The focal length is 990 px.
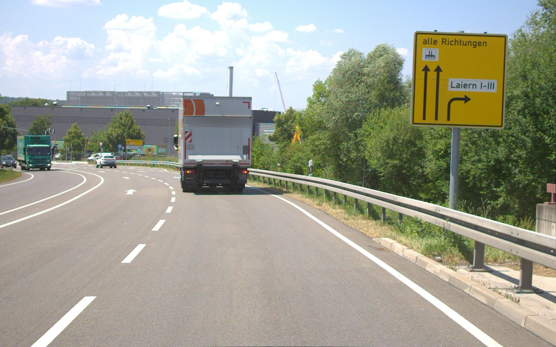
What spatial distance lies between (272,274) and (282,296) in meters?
2.02

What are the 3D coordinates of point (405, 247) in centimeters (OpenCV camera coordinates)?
(198, 118, 1518)

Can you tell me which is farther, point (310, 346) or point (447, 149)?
point (447, 149)

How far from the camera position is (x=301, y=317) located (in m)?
9.22

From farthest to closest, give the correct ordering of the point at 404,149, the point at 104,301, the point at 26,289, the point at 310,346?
the point at 404,149, the point at 26,289, the point at 104,301, the point at 310,346

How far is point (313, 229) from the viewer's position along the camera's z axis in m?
20.2

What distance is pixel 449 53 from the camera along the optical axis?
2104cm

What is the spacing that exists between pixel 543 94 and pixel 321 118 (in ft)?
124

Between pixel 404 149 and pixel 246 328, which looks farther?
pixel 404 149

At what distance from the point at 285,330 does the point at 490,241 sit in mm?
4350

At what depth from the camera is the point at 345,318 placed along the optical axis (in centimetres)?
920

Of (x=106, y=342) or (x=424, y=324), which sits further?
(x=424, y=324)

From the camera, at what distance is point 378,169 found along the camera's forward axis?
6724 centimetres

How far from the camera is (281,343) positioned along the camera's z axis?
7943mm

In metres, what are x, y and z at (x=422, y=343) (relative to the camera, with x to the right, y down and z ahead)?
(1.18, 1.39, 8.00)

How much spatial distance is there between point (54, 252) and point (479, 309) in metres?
7.55

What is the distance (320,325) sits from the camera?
8904 millimetres

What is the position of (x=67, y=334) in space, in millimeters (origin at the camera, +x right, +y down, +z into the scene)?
(-1751, 1380, 8336)

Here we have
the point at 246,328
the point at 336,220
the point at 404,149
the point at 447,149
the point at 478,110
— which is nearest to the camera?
the point at 246,328

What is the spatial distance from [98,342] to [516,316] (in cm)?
372

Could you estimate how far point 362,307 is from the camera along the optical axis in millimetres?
9816

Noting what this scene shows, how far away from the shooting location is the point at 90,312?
9.48 meters

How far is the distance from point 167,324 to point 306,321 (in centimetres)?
125
